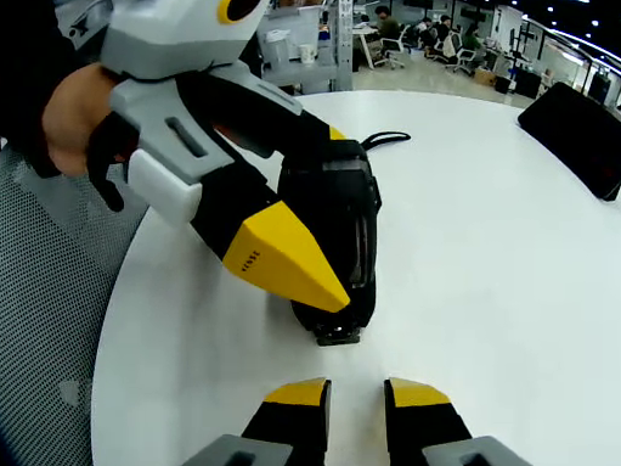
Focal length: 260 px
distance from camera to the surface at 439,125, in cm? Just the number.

31.0

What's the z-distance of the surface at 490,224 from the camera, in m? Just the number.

0.179

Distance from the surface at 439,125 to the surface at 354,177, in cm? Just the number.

29.1

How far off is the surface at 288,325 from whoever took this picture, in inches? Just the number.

5.8

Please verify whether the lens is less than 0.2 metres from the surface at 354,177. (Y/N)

Y

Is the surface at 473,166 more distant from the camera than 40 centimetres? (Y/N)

N

